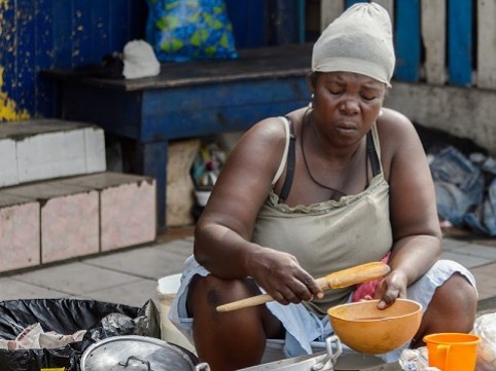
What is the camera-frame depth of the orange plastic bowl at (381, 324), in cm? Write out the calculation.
Edges: (329, 321), (423, 313)
True size across the line of sight ≈ 27.2 cm
Size in the image = √((423 − 329)² + (321 − 313)²) = 94 px
Focal length ≈ 1320 px
Depth = focal length × true size / size in the image = 1320 × 27.2 / 94 = 382.0 cm
